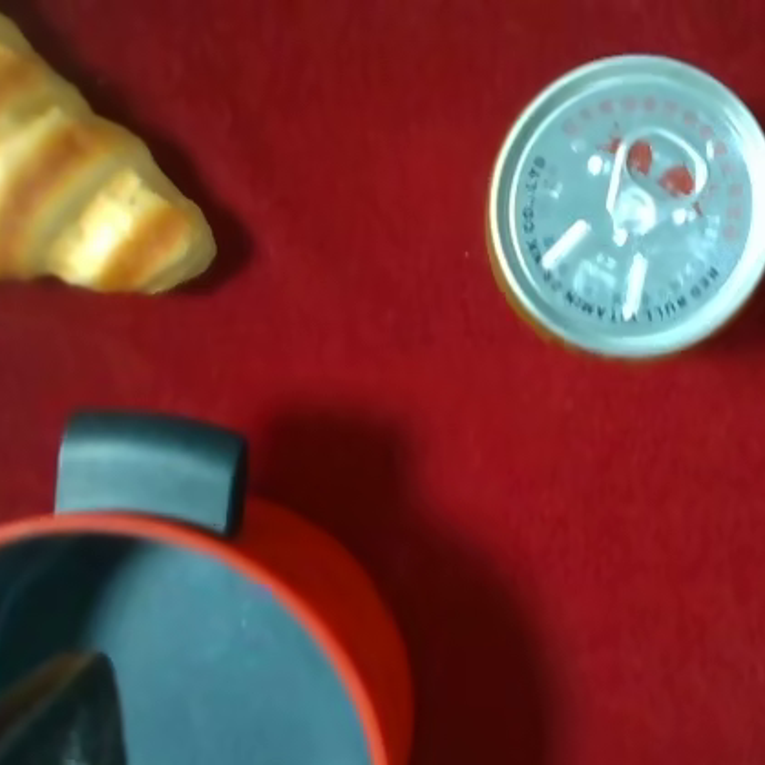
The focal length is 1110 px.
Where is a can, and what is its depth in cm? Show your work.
Location: (638, 199)
Edge pixels: (633, 55), (633, 356)
Apparent size = 356 - 55 = 301 px
Real size ≈ 6.1 cm
Depth = focal length × real size / apparent size = 1110 × 6.1 / 301 = 22.5 cm
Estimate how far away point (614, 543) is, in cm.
33.5
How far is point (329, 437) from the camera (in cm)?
33.5
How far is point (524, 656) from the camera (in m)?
0.342
